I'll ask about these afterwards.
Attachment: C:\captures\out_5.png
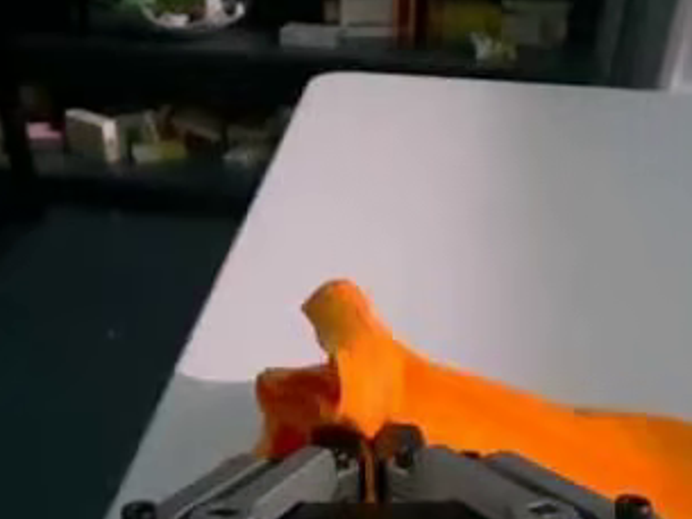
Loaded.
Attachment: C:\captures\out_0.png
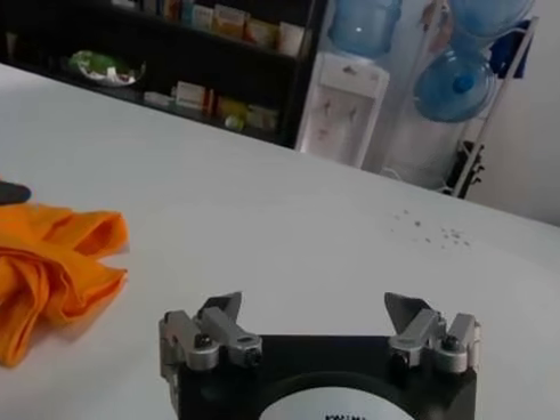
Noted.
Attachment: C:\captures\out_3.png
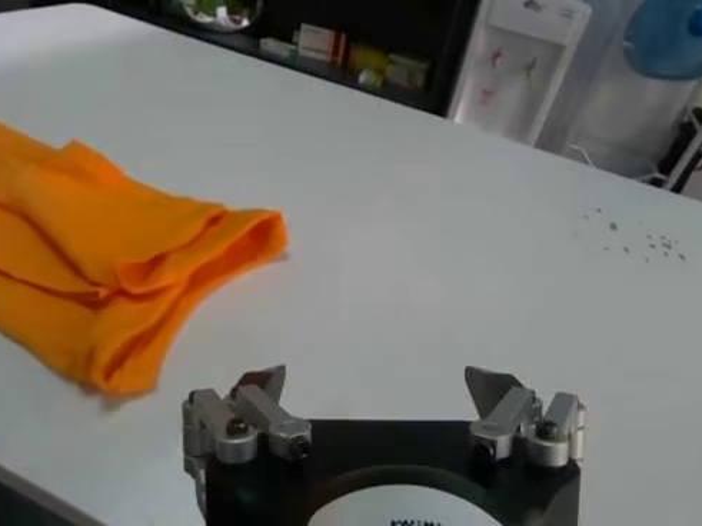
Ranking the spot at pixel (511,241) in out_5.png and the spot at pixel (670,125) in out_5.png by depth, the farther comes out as the spot at pixel (670,125) in out_5.png.
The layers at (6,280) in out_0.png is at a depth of 10.5 inches.
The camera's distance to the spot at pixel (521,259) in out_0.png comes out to 19.9 inches.
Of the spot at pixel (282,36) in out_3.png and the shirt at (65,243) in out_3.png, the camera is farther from the spot at pixel (282,36) in out_3.png.
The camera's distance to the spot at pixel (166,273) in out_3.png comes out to 12.5 inches.
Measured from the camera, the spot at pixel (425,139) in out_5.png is 20.8 inches away.
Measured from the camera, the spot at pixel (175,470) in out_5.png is 11.1 inches away.
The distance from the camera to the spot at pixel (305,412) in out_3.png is 10.8 inches.
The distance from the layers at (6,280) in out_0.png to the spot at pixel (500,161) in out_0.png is 79.4 inches.
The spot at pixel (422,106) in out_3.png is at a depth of 65.8 inches.
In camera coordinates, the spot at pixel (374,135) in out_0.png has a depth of 72.5 inches.
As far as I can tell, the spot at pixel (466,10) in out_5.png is 67.6 inches from the camera.
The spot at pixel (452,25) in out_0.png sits 54.2 inches from the camera.
